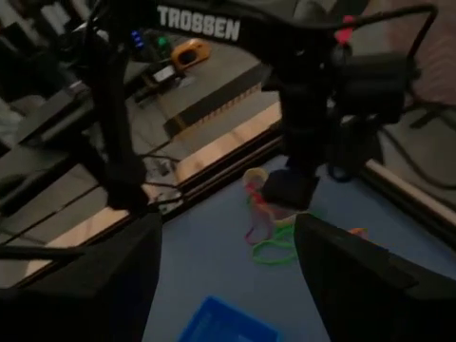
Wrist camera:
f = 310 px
depth to the blue basket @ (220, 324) (inches)	16.0
hand-cam up/down offset from the gripper's centerline to the blue basket (inches)	down by 10.9
